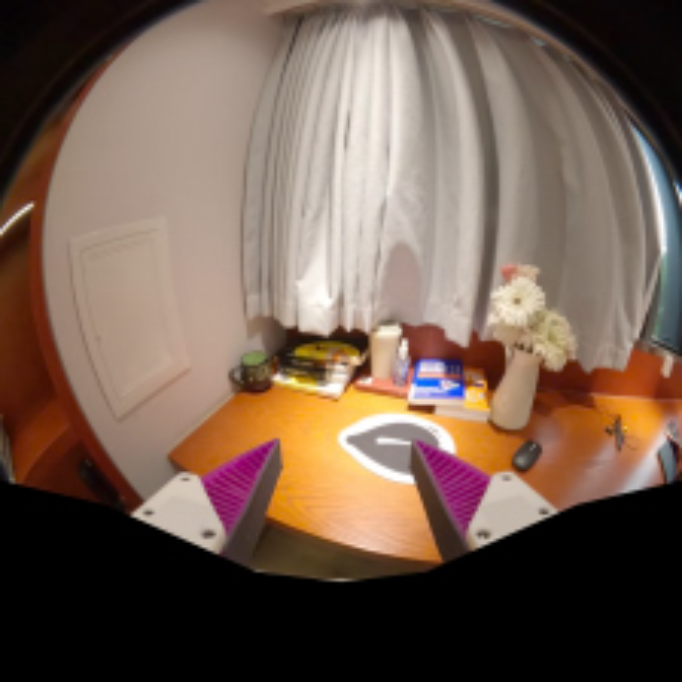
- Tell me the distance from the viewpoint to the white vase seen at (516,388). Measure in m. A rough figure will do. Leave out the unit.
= 0.53
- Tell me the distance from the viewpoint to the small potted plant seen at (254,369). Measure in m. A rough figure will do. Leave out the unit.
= 0.71
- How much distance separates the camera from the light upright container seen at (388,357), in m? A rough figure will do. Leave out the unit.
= 0.73
